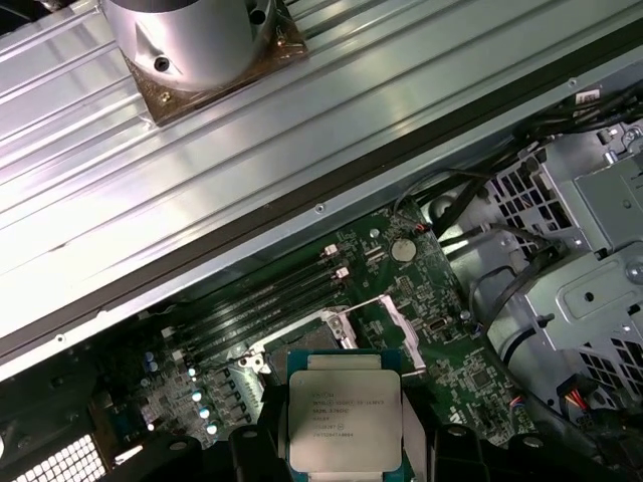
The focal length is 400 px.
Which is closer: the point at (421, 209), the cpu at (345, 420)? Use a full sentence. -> In the comparison between the point at (421, 209) and the cpu at (345, 420), the closer to the camera is the cpu at (345, 420).
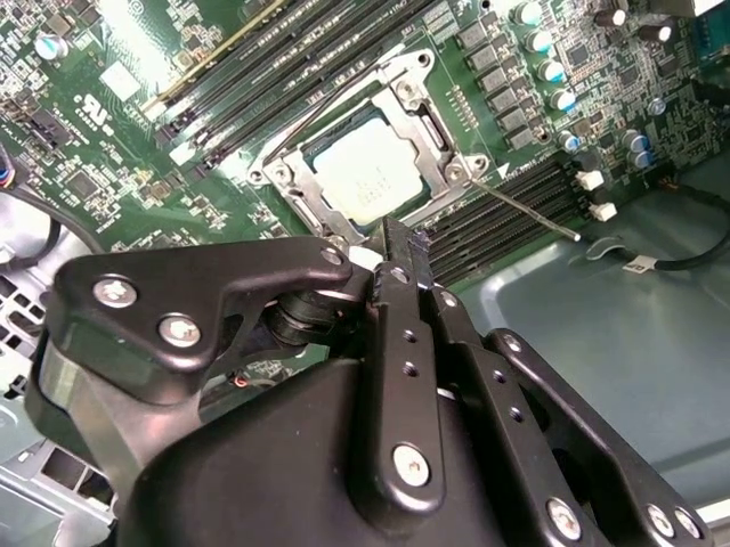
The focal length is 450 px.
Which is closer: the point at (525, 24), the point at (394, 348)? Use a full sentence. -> In the comparison between the point at (525, 24) and the point at (394, 348), the closer to the camera is the point at (394, 348).
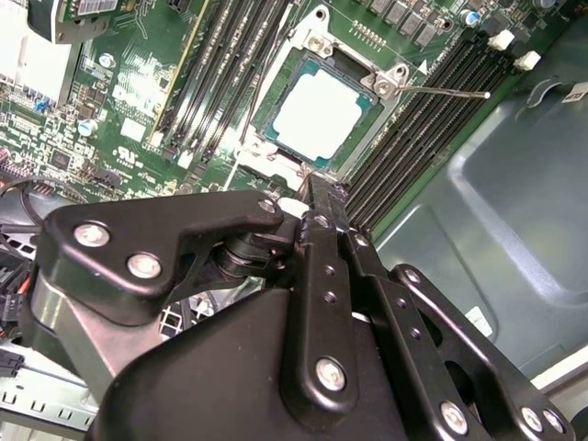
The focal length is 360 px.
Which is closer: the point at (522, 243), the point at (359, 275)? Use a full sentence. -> In the comparison between the point at (522, 243) and the point at (359, 275), the closer to the camera is the point at (359, 275).
